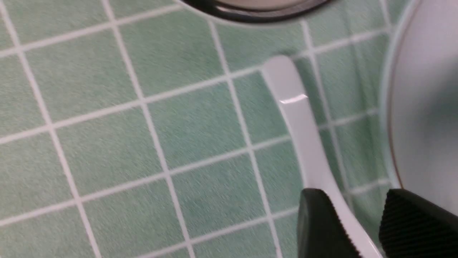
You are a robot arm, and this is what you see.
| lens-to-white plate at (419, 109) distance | 0.175m |
